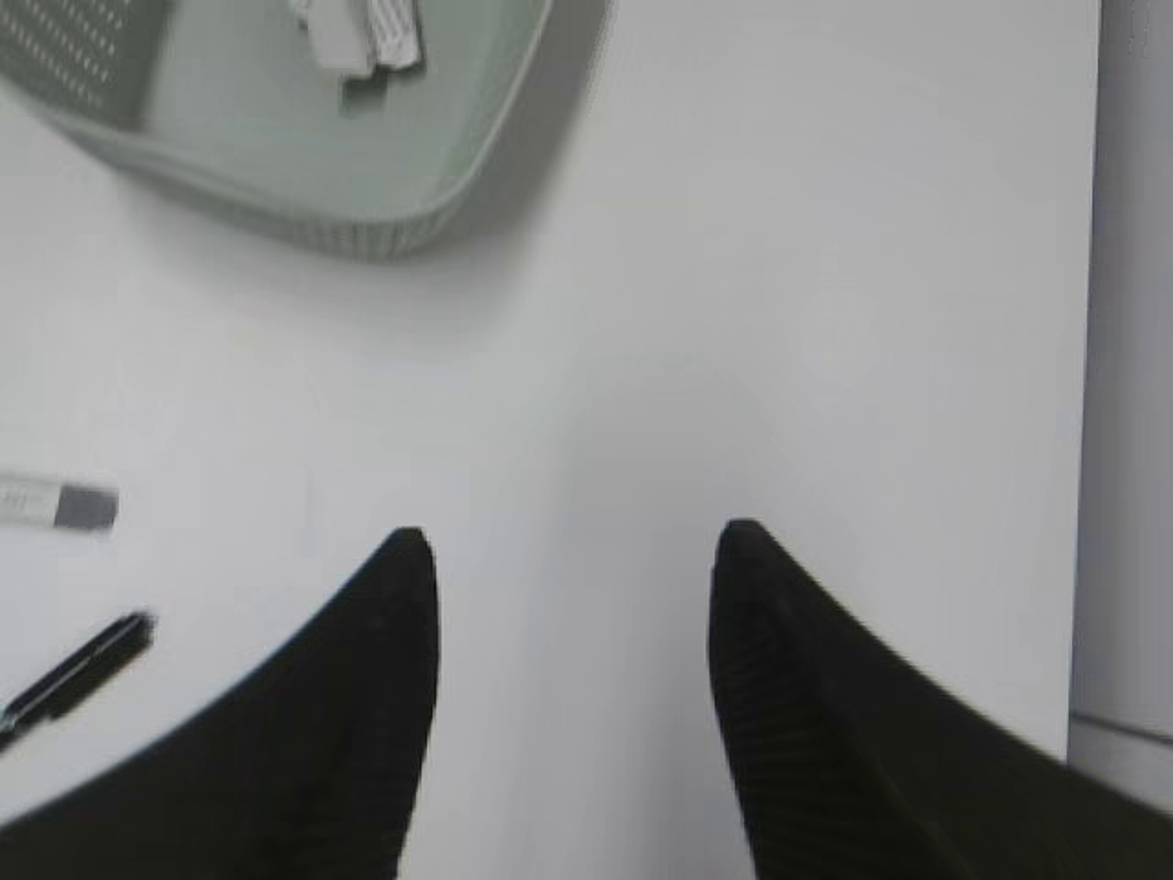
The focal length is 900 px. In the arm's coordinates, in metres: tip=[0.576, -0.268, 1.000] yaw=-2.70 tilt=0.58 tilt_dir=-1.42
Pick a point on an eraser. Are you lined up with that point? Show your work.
Eraser: pixel (54, 499)
Going straight down, the gripper lands at: (461, 548)
Offset right in the picture ≈ -0.135 m
Offset up in the picture ≈ 0.018 m
Picture right, in the arm's axes = (cos(yaw), sin(yaw)) = (cos(-2.70), sin(-2.70)) = (-0.904, -0.427)
Picture up, in the arm's axes = (-sin(yaw), cos(yaw)) = (0.427, -0.904)
Move = offset right × picture right + offset up × picture up = -0.135 × (-0.904, -0.427) + 0.018 × (0.427, -0.904) = (0.130, 0.041) m
Goal = tip + move = (0.576, -0.268) + (0.130, 0.041) = (0.706, -0.227) m
Length of the move = √(0.130² + 0.041²) = 0.136 m
Lined up (within 0.02 m)? 0.136 ≥ 0.02, so no
